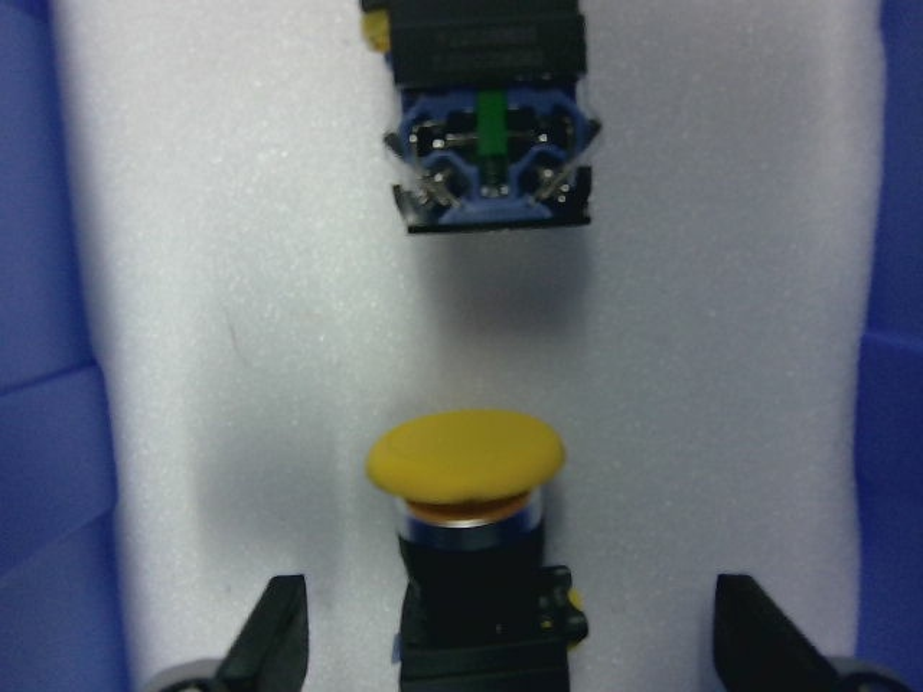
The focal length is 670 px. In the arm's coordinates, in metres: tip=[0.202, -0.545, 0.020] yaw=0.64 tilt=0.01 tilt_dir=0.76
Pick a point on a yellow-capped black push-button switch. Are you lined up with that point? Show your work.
Yellow-capped black push-button switch: pixel (465, 459)
Where the gripper would land: (517, 588)
Gap right in the image ≈ -0.012 m
Gap up in the image ≈ 0.039 m
Image right, in the arm's axes = (cos(yaw), sin(yaw)) = (cos(0.64), sin(0.64)) = (0.802, 0.597)
Image up, in the arm's axes = (-sin(yaw), cos(yaw)) = (-0.597, 0.802)
Move = gap right · image right + gap up · image up = -0.012 · (0.802, 0.597) + 0.039 · (-0.597, 0.802) = (-0.033, 0.024) m
Goal = tip + move = (0.202, -0.545) + (-0.033, 0.024) = (0.169, -0.521) m
Distance to move = √((-0.033)² + 0.024²) = 0.041 m
Lined up (within 0.02 m)? 0.041 ≥ 0.02, so no
